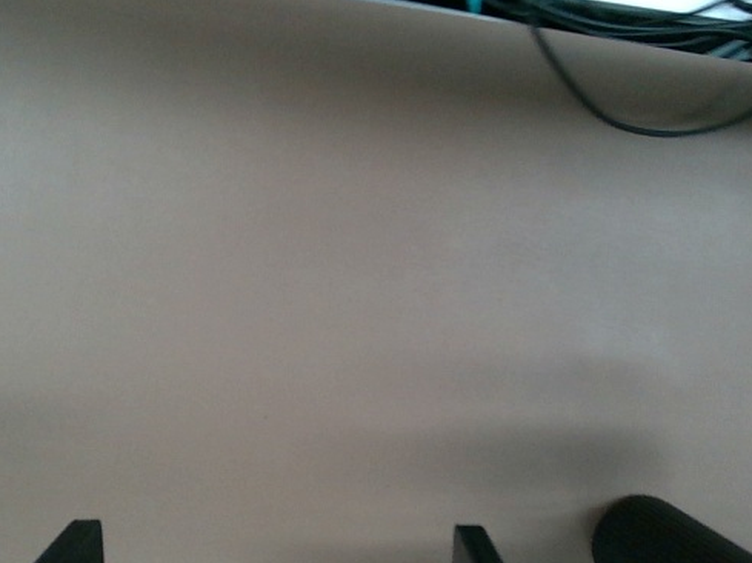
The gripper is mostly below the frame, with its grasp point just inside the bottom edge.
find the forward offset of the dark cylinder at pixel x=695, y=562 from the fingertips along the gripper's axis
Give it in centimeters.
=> Roughly 25.8 centimeters.
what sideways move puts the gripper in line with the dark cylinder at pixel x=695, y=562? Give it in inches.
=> Around 11.5 inches right.
